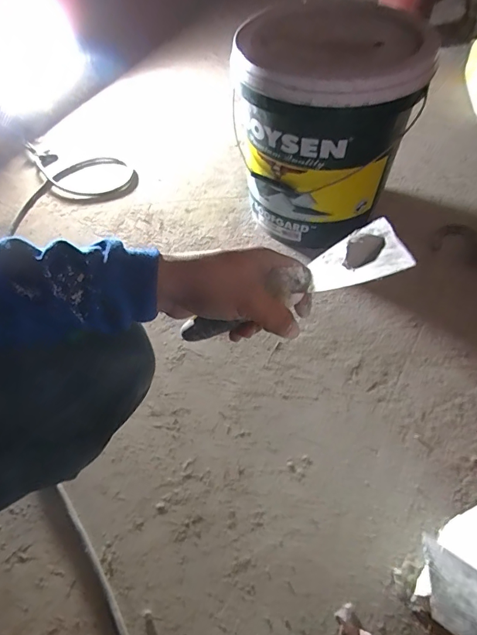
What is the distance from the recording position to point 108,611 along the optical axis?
1.593ft

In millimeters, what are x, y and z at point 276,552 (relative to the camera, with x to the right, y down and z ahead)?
(47, 288, 519)

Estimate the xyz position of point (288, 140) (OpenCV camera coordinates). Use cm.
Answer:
(7.8, -27.7, 65.2)

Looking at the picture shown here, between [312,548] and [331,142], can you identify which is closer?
[312,548]

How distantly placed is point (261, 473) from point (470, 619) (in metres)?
0.333

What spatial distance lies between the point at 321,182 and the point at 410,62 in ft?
0.659

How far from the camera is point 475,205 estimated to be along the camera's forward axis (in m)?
0.921

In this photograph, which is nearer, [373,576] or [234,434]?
[373,576]

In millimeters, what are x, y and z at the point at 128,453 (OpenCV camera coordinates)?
(-159, 195, 600)

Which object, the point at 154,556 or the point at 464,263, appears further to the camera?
the point at 464,263

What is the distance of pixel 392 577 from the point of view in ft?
1.634

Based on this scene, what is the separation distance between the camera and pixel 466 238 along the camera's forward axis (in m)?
0.776

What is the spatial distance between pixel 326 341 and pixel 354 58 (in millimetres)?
450

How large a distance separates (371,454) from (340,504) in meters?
0.083

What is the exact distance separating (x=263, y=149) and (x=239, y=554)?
0.611m

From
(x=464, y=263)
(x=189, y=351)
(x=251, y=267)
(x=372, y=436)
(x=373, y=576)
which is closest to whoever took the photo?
(x=251, y=267)

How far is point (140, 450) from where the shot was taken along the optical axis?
602 mm

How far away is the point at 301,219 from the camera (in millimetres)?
779

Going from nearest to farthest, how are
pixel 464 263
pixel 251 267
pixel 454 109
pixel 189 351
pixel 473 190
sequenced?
pixel 251 267
pixel 189 351
pixel 464 263
pixel 473 190
pixel 454 109

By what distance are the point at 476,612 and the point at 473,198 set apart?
87.4 cm

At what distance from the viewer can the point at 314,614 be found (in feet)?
1.604

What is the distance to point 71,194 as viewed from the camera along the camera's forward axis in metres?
0.981

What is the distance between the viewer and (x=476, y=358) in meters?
0.669
